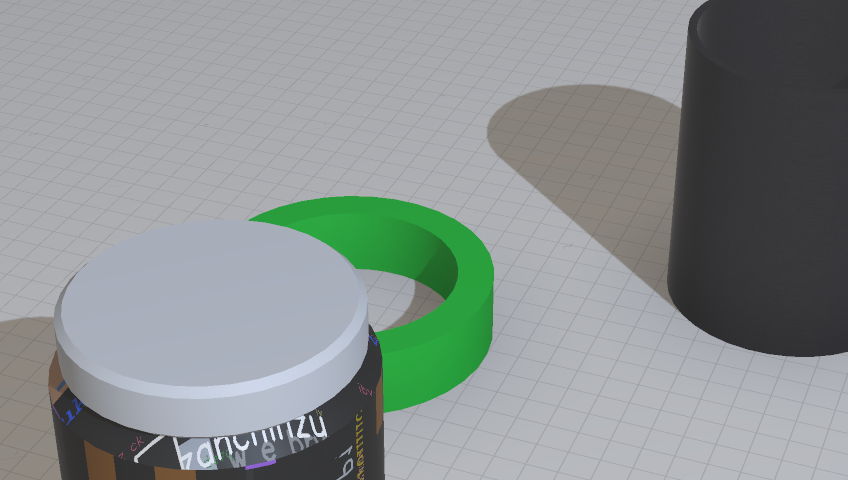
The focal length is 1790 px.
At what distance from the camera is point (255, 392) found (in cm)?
40.7

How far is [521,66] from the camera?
31.52 inches

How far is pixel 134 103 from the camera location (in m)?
0.772

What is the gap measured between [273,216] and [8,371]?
4.29 inches

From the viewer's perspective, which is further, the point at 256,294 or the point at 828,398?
the point at 828,398

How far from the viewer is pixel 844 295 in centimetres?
60.2

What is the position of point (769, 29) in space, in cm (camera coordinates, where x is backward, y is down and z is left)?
(-63.6, -7.5, -12.3)

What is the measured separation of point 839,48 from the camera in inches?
25.06

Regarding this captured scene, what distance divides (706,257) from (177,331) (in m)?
0.244

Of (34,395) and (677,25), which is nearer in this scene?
(34,395)

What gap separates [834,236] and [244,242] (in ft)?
0.731

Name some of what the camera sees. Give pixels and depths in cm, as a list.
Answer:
- jar (217,360): 41.4 cm

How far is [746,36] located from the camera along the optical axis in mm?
635

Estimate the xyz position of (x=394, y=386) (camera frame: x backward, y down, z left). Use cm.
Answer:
(-58.4, 4.8, 1.0)

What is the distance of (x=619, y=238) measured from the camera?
2.226 feet

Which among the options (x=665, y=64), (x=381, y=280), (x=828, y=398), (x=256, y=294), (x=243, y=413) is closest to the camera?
(x=243, y=413)

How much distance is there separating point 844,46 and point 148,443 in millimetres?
328

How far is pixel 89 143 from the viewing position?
74.2cm
